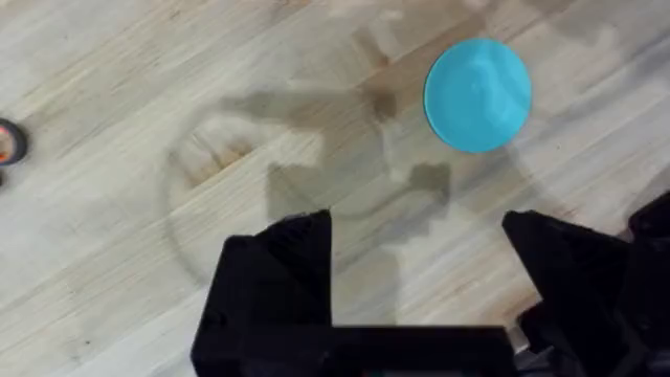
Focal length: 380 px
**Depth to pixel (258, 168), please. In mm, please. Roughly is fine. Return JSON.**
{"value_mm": 387}

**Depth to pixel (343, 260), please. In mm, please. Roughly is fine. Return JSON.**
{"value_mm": 409}

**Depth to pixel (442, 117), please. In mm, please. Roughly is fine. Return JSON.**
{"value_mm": 394}

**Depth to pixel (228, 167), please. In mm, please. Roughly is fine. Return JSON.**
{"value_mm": 384}

